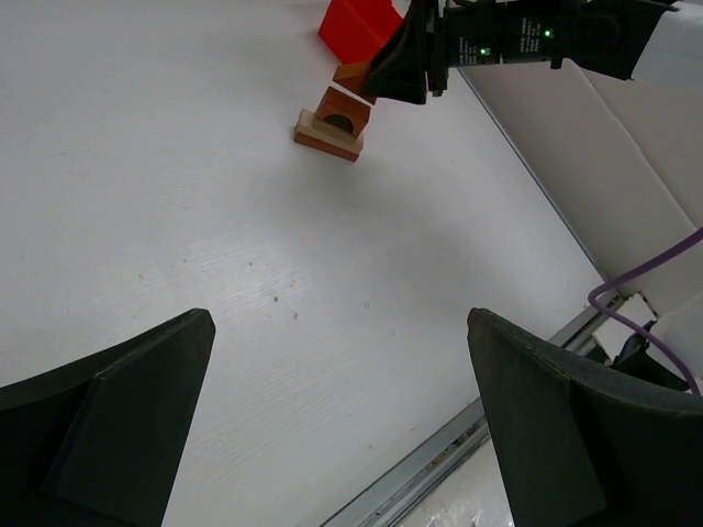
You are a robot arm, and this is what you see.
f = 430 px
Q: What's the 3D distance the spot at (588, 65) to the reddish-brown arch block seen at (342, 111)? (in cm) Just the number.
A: 26.5
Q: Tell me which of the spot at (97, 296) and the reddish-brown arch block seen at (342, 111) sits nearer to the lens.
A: spot at (97, 296)
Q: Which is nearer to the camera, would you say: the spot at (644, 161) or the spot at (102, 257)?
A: spot at (102, 257)
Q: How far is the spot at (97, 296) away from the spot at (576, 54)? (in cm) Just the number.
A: 48.0
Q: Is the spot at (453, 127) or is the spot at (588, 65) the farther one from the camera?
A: spot at (453, 127)
